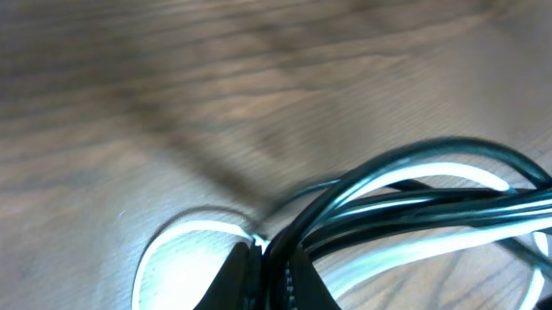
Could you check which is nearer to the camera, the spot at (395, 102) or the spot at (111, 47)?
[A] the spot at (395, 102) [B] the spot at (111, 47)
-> B
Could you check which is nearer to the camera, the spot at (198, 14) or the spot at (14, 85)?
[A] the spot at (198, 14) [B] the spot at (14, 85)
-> B
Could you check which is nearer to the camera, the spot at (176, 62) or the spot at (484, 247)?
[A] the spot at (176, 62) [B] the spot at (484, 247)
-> A
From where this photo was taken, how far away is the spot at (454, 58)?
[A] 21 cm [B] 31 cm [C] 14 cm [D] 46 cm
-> B
